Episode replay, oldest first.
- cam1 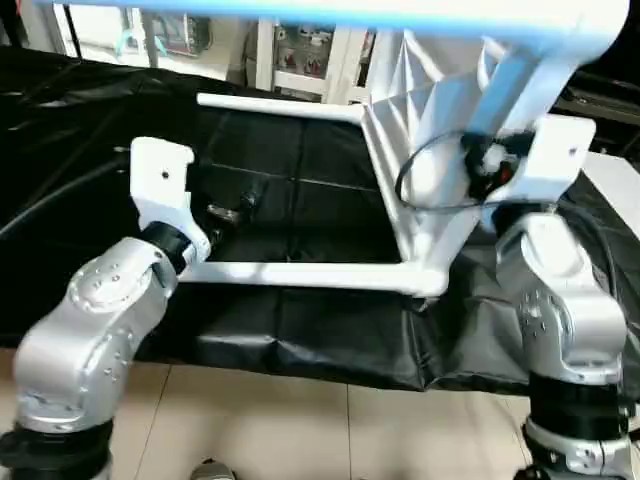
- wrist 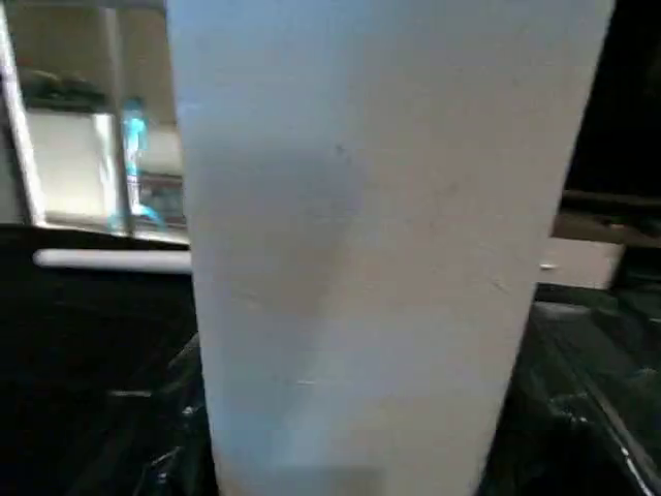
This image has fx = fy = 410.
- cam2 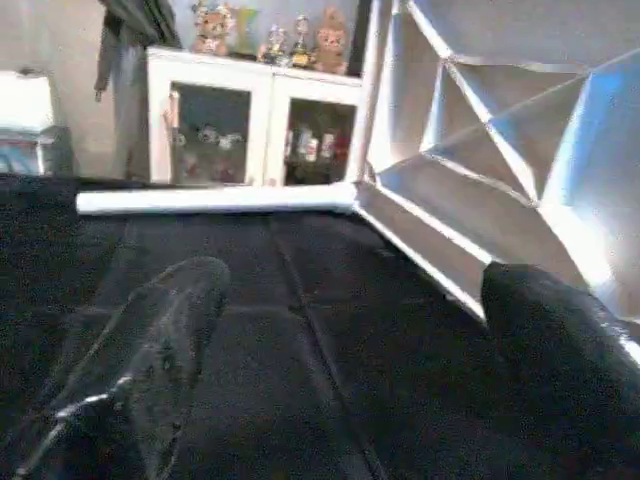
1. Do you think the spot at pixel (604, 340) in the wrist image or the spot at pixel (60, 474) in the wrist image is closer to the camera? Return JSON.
{"value": "spot at pixel (60, 474) in the wrist image"}
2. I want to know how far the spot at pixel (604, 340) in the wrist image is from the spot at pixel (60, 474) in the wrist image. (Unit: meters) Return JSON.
{"value_m": 0.631}
